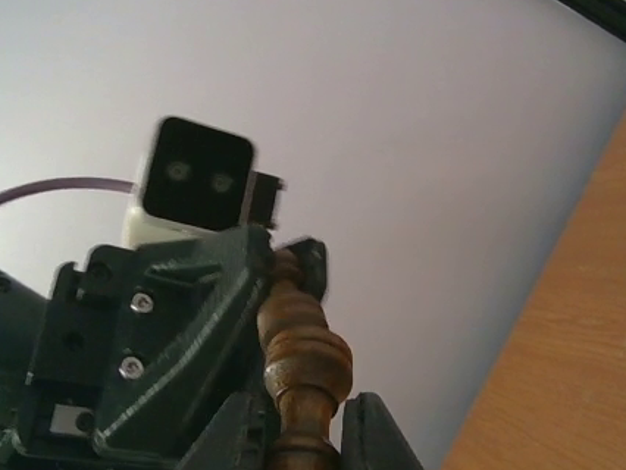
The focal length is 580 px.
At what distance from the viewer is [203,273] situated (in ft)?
0.567

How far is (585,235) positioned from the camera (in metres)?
0.615

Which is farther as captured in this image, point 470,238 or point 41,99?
point 470,238

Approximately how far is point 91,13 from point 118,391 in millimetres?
605

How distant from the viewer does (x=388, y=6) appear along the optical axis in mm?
707

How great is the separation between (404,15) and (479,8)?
10.0cm

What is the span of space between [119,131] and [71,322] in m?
0.505

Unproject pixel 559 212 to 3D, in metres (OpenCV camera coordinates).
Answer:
(0.312, -0.029, 0.734)

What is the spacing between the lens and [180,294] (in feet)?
0.613

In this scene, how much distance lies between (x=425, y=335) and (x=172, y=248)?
56.5 centimetres

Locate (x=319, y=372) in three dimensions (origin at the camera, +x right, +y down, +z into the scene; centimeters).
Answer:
(0.1, 2.4, 10.0)

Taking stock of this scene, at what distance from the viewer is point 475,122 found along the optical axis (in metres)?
0.721

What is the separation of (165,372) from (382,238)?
0.561 m

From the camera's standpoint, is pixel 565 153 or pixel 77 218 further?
pixel 565 153

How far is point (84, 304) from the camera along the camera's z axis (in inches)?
7.77

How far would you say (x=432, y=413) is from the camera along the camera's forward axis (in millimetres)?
704

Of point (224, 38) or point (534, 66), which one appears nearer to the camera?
point (224, 38)

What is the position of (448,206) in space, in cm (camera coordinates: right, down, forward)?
(16.7, -3.6, 71.4)

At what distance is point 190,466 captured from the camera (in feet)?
0.213

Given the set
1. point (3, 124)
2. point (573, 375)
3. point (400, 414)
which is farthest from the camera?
point (400, 414)

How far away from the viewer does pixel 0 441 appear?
0.830 ft

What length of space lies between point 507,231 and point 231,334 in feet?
2.088

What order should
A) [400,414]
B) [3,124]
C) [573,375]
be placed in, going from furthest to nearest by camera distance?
[400,414], [3,124], [573,375]
